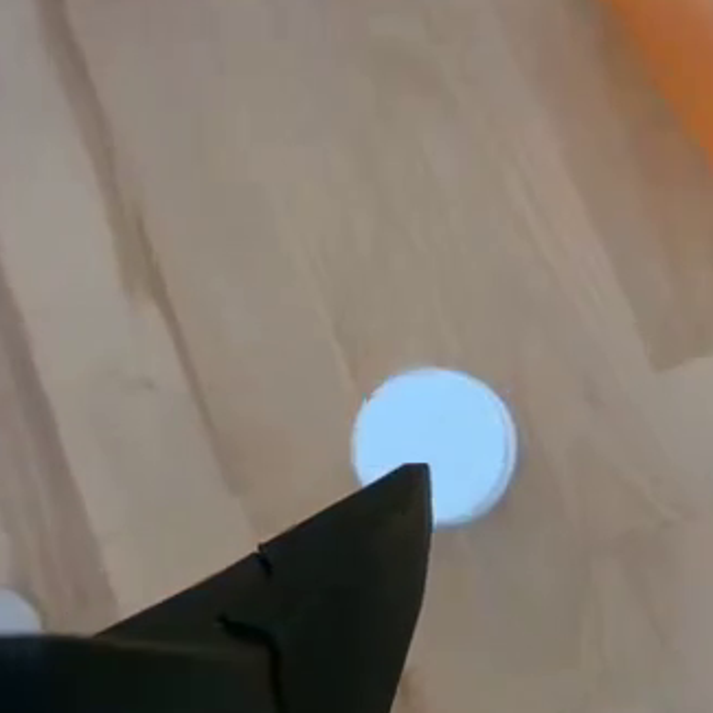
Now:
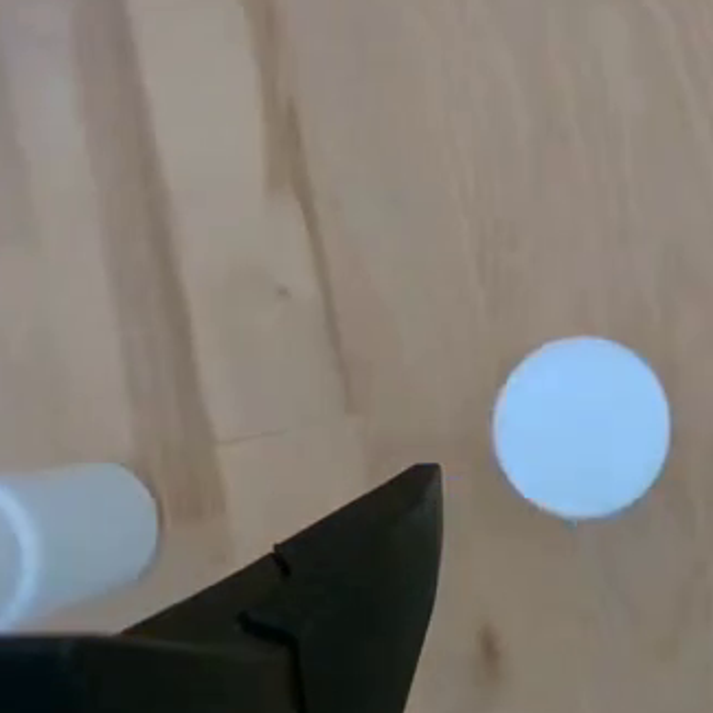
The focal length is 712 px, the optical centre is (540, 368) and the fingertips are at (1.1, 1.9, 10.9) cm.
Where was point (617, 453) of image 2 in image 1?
[462, 454]
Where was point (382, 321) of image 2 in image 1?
[250, 397]
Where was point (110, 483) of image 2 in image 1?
out of view
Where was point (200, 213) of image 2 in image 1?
[57, 325]
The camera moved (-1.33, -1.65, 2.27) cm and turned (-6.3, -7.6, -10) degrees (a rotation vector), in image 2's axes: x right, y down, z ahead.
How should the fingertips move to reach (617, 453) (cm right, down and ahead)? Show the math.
In image 1: (462, 454)
Lens distortion: small
Corrected for the turn = (462, 454) rotated by (6.3, 7.6, 10) degrees = (550, 369)
Parallax in y = 369 - 453 = -84 px
Pixels from centre = 369 - 368 = 1 px
Depth = (focal length × move down - pixels from centre × move ahead) / parallax = (712 × (-1.65) - 1 × 2.27) / (-84) = (-1174.8 - 2.27) / (-84) = -1177.07 / (-84) = 14.0 cm
Right of the camera = (x - centre x) × depth / focal length = (617 - 540) × 14.0 / 712 = 1.5 cm
Down from the camera = (y - centre y) × depth / focal length = (453 - 368) × 14.0 / 712 = 1.7 cm
Offset = (right, down, depth) - fingertips = (1.5, 1.7, 14.0) - (1.1, 1.9, 10.9) = (0.4, -0.2, 3.1) cm
Would the fingertips close on that exact spot? no
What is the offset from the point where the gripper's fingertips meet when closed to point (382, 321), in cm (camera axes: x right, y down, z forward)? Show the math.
In image 1: (250, 397)
Lens distortion: small
Corrected for the turn = (250, 397) rotated by (6.3, 7.6, 10) degrees = (360, 278)
Parallax in y = 278 - 321 = -43 px
Pixels from centre = 278 - 368 = -90 px
Depth = (focal length × move down - pixels from centre × move ahead) / parallax = (712 × (-1.65) - (-90) × 2.27) / (-43) = (-1174.8 - (-204.3)) / (-43) = -970.5 / (-43) = 22.6 cm
Right of the camera = (x - centre x) × depth / focal length = (382 - 540) × 22.6 / 712 = -5.0 cm
Down from the camera = (y - centre y) × depth / focal length = (321 - 368) × 22.6 / 712 = -1.5 cm
Offset = (right, down, depth) - fingertips = (-5.0, -1.5, 22.6) - (1.1, 1.9, 10.9) = (-6.1, -3.4, 11.7) cm
Would the fingertips close on that exact spot? no
